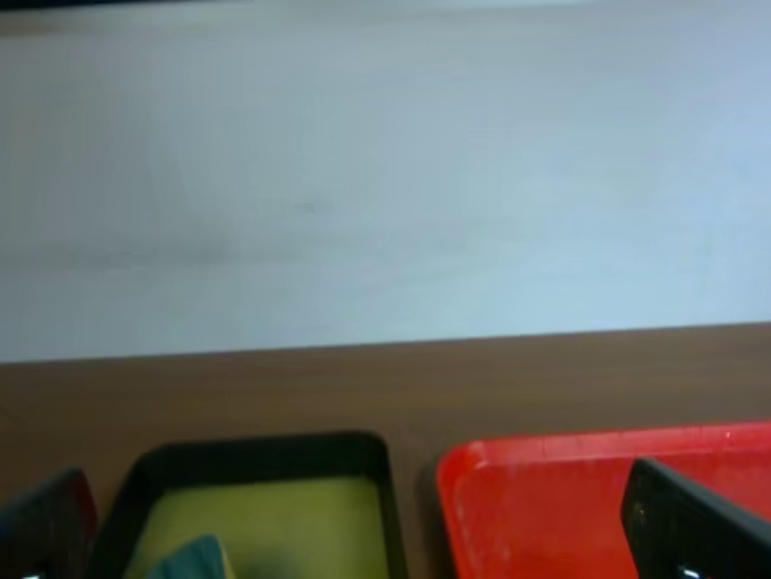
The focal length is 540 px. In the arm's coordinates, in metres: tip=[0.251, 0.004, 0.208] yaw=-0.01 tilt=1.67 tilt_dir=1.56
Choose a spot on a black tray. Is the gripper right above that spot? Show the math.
Black tray: at (339, 455)
Where the gripper would land: below the picture
Error right in the picture ≈ -0.027 m
Error up in the picture ≈ 0.274 m
Picture right, in the arm's axes = (cos(yaw), sin(yaw)) = (cos(-0.01), sin(-0.01)) = (1.000, -0.010)
Picture up, in the arm's axes = (-sin(yaw), cos(yaw)) = (0.010, 1.000)
Move = error right × picture right + error up × picture up = -0.027 × (1.000, -0.010) + 0.274 × (0.010, 1.000) = (-0.024, 0.274) m
Target = tip + move = (0.251, 0.004) + (-0.024, 0.274) = (0.227, 0.278) m
Distance to move = √((-0.024)² + 0.274²) = 0.275 m
Lined up (within 0.02 m)? 0.275 ≥ 0.02, so no
